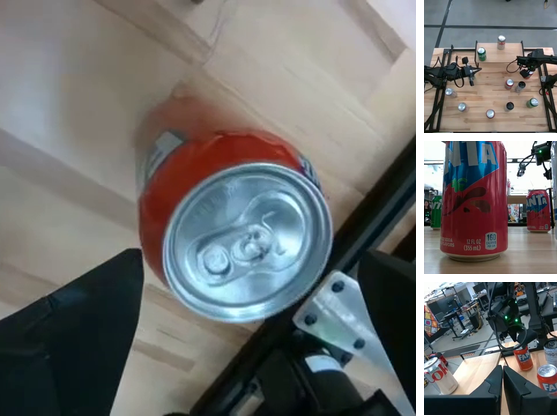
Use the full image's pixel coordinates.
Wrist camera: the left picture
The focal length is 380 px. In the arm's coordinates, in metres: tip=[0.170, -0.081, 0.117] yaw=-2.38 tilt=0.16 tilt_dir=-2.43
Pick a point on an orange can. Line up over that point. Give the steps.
Orange can: at (236, 236)
Going straight down, the gripper lands at: (258, 258)
Gap right in the image ≈ -0.007 m
Gap up in the image ≈ 0.008 m
Image right, in the arm's axes = (cos(yaw), sin(yaw)) = (cos(-2.38), sin(-2.38)) = (-0.724, -0.690)
Image up, in the arm's axes = (-sin(yaw), cos(yaw)) = (0.690, -0.724)
Move = gap right × image right + gap up × image up = -0.007 × (-0.724, -0.690) + 0.008 × (0.690, -0.724) = (0.011, -0.001) m
New position = tip + move = (0.170, -0.081) + (0.011, -0.001) = (0.181, -0.082) m
Distance to move = √(0.011² + (-0.001)²) = 0.011 m
Lined up before moving (within 0.02 m)? 0.011 < 0.02, so yes
